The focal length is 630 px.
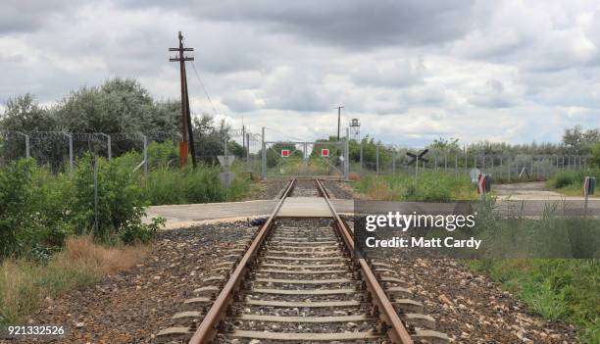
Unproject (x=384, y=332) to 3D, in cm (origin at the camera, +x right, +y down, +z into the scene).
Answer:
(82, 156, 613)

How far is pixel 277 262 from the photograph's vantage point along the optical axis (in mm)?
10047

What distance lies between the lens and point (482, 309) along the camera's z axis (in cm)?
785

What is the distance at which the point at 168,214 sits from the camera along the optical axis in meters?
17.8

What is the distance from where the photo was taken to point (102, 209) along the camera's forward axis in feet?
39.1

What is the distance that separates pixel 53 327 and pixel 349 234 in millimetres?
6442

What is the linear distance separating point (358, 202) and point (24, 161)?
47.0 ft

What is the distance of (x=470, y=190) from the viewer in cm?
2756

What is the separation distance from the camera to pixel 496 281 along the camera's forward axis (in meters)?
9.46

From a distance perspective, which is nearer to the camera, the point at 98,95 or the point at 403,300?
the point at 403,300

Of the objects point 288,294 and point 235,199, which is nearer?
point 288,294

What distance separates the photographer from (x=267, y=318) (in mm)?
6590

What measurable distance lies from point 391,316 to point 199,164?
876 inches

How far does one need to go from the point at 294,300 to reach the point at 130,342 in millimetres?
2098

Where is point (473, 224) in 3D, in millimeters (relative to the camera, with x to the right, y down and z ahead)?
(3465, 1060, 12617)

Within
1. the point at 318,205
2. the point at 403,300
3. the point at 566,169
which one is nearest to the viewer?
the point at 403,300

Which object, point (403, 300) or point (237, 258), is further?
point (237, 258)

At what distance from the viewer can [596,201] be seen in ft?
77.8

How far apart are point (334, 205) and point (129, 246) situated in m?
10.1

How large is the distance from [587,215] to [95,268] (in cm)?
934

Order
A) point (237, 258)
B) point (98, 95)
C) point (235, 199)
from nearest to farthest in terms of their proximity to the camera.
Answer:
point (237, 258)
point (235, 199)
point (98, 95)

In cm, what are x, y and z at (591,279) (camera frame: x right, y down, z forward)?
(394, 146, 852)

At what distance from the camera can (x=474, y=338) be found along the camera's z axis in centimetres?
643
